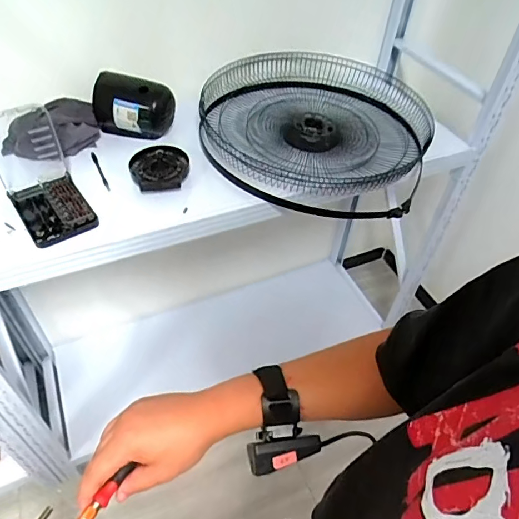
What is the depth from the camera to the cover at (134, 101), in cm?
92.1
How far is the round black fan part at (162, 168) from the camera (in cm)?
85.1
